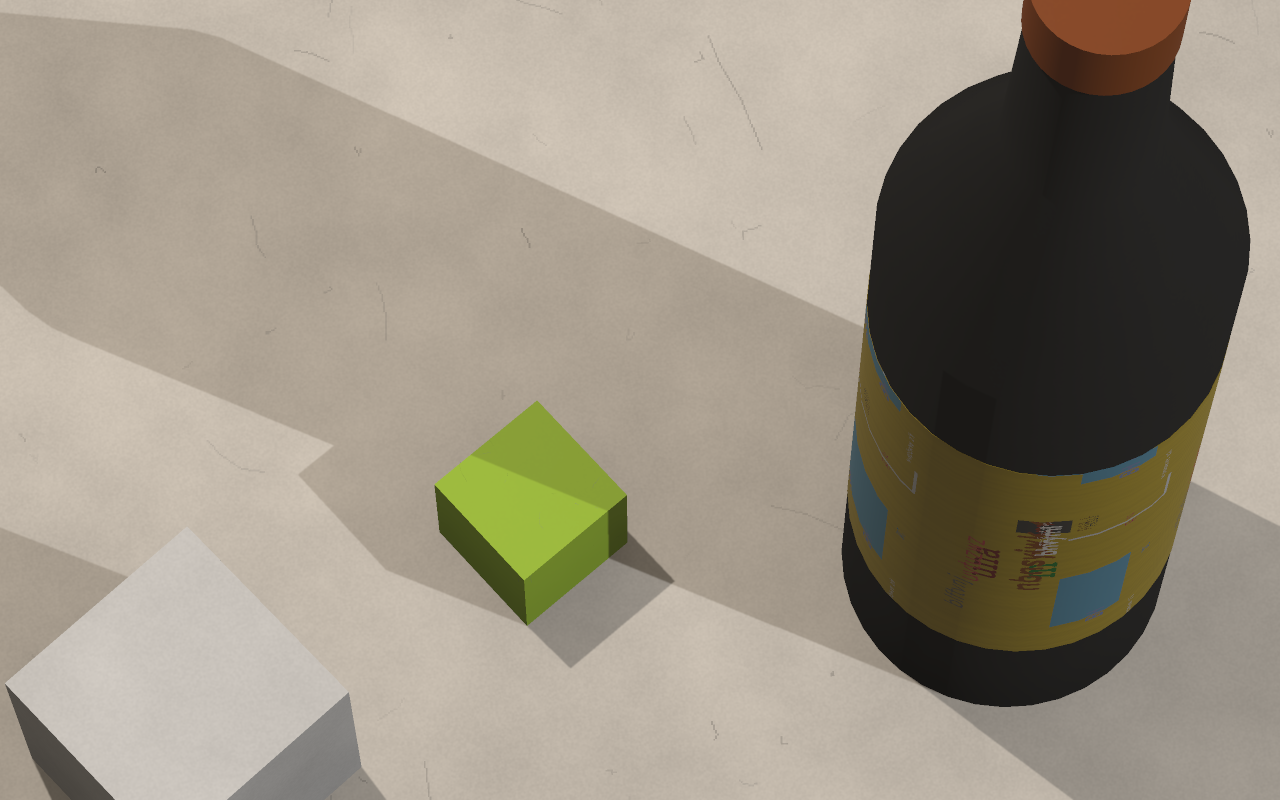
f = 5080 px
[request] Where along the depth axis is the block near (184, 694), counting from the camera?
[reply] Roughly 112.9 cm.
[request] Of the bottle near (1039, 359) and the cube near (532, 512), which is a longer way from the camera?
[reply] The cube.
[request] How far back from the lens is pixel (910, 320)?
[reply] Roughly 101.7 cm.
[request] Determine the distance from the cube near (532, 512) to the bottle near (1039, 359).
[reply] Roughly 19.9 cm.
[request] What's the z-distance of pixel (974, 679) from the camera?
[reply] Roughly 117.0 cm.
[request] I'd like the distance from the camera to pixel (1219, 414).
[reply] Roughly 121.3 cm.
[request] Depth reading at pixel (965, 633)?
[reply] Roughly 114.3 cm.
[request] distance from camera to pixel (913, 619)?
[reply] Roughly 115.3 cm.
